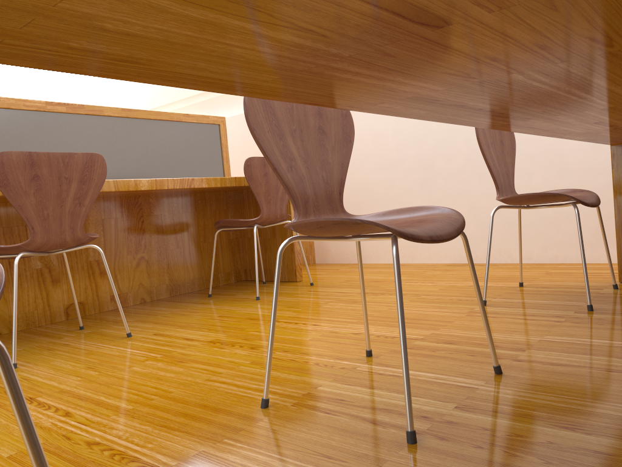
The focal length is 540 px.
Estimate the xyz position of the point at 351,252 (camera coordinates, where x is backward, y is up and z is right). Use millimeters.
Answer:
(-3753, -133, 281)

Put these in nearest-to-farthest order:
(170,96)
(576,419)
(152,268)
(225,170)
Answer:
(576,419)
(152,268)
(225,170)
(170,96)

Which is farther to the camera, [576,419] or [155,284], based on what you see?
[155,284]

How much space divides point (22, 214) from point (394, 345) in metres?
1.26

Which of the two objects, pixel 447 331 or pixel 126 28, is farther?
pixel 447 331

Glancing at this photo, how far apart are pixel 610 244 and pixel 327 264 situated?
1.81 m

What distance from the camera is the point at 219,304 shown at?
2.54m

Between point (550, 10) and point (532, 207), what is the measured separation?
5.74 ft

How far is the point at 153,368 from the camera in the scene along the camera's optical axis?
5.09 feet

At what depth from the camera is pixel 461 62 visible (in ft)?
1.82

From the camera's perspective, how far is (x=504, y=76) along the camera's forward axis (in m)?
0.65

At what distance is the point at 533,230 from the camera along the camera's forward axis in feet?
9.68

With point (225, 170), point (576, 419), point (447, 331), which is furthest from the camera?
point (225, 170)

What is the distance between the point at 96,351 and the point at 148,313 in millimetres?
653

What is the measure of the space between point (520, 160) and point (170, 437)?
251 centimetres

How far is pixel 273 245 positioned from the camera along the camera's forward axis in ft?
10.4

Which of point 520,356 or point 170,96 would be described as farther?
point 170,96

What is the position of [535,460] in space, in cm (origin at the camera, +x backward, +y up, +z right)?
(-84, -35, 35)

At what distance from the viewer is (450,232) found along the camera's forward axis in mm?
1109

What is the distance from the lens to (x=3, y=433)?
45.4 inches

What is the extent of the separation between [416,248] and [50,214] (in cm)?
223

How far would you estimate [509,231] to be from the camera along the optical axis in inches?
119

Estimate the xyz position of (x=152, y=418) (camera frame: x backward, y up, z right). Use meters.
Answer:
(-1.17, -0.40, -0.34)
